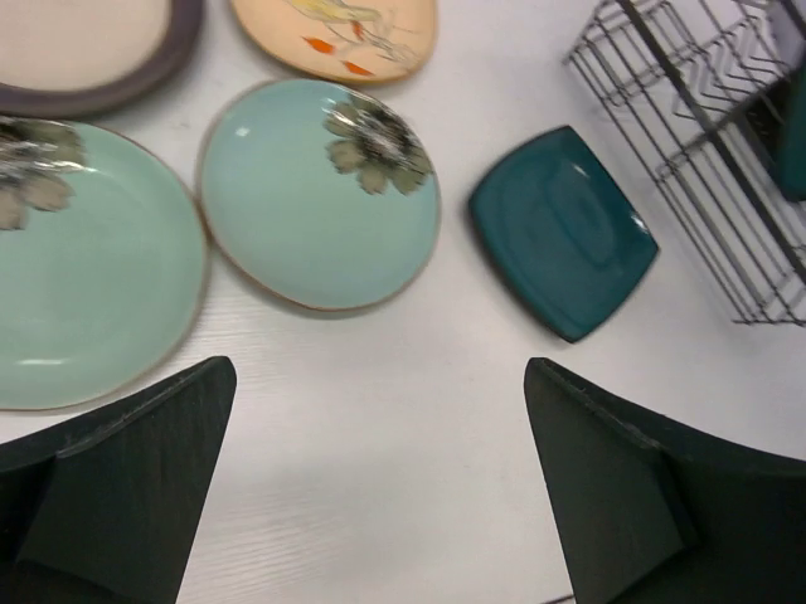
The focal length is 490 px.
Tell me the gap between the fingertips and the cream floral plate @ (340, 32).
It's 40.2 centimetres.
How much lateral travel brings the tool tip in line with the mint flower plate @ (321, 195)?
I'd say 5.9 centimetres to the left.
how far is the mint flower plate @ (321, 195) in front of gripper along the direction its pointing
Close to 25.1 centimetres.
